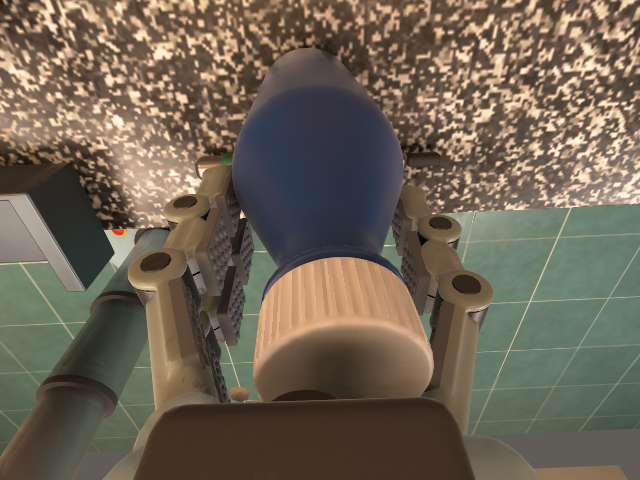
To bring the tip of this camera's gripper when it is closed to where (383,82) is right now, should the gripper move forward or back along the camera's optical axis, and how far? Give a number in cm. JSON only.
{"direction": "forward", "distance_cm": 9.3}

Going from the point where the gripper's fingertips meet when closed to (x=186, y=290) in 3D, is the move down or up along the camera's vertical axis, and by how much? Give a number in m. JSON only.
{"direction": "down", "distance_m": 0.023}

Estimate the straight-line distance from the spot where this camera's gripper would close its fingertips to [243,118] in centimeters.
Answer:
14.3

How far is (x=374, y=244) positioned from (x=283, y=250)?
2.2 centimetres

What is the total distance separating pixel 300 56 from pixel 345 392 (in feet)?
0.576

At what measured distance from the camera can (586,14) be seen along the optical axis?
8.56 inches

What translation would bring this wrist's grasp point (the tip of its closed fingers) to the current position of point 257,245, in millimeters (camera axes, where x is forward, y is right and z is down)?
(1280, -260, 33)

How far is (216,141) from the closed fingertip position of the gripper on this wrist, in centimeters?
15.3

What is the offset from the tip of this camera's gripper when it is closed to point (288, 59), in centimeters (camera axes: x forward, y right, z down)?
(4.1, -1.6, -8.8)

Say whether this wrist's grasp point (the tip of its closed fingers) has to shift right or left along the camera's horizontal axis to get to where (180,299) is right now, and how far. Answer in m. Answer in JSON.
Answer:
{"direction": "left", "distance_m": 0.032}

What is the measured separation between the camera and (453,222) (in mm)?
121

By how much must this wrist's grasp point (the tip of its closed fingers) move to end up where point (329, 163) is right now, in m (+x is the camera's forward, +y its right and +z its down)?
(-0.054, 0.003, -0.010)

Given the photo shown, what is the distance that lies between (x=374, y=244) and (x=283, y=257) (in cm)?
2.2

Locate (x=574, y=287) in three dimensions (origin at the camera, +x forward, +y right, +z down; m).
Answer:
(1.603, 1.196, 0.223)

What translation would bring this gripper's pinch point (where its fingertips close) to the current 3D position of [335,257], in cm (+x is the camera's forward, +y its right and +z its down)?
(-8.2, 0.4, 1.3)

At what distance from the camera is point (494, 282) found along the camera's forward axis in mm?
1574

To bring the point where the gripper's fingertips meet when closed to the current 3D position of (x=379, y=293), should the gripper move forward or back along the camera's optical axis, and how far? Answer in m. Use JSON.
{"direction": "back", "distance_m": 0.089}

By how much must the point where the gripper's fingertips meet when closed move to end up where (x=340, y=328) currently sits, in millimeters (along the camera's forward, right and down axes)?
(-94, 4, 23)

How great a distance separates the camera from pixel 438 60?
231 mm

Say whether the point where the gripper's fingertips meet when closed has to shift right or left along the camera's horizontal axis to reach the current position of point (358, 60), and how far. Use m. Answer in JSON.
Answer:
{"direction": "right", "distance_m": 0.027}
